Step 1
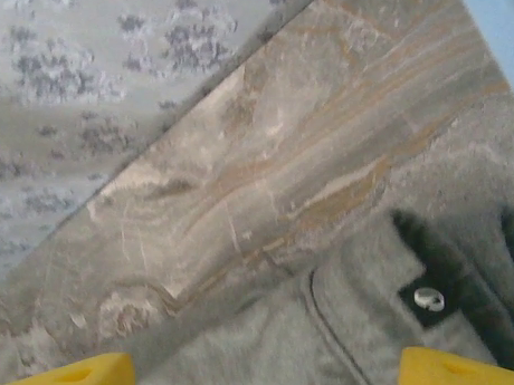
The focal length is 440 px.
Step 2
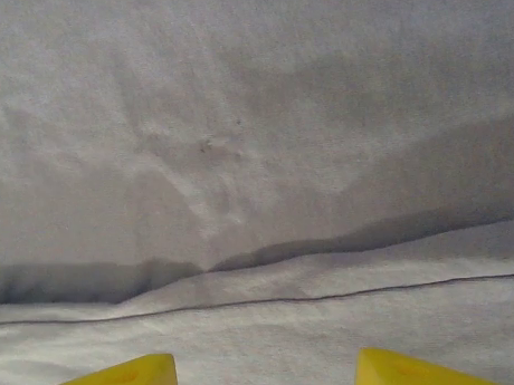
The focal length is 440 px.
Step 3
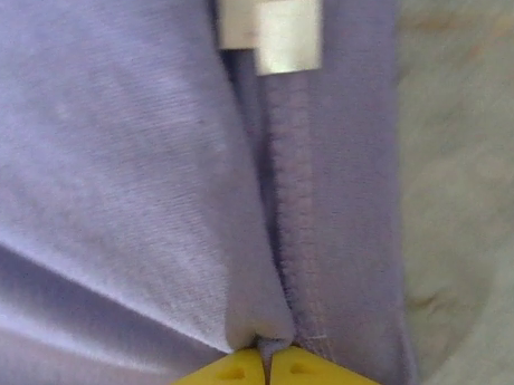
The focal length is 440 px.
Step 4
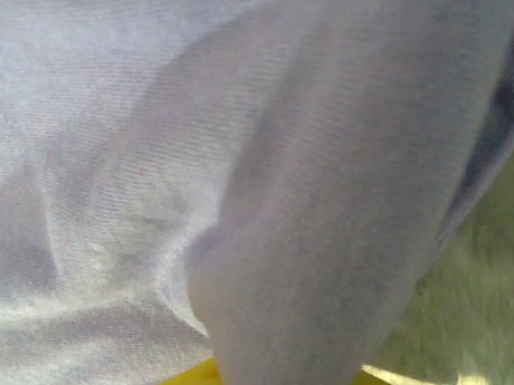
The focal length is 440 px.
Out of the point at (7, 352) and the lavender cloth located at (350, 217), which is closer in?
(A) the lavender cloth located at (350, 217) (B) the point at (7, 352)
A
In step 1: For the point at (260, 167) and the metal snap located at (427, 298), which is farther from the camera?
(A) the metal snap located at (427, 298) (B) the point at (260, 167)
B
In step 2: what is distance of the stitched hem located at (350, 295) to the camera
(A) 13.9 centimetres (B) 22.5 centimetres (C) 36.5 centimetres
A
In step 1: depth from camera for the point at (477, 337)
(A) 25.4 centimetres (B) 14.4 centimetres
B
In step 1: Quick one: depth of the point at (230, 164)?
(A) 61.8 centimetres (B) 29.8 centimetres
B
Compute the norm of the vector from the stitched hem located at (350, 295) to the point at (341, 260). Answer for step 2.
1.2 centimetres.
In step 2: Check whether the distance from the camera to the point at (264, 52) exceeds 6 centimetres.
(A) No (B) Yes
B
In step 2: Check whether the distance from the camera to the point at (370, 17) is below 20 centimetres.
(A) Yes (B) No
A
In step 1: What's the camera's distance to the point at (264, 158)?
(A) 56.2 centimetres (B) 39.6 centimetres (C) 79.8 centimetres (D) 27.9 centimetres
D
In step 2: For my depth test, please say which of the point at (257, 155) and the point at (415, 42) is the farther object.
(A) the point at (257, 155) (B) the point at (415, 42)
A
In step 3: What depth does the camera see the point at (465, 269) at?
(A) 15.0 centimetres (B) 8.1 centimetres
B
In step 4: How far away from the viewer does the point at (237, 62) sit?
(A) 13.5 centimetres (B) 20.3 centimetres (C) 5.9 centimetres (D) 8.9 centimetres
D
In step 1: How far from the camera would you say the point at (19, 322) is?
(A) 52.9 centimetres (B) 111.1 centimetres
A
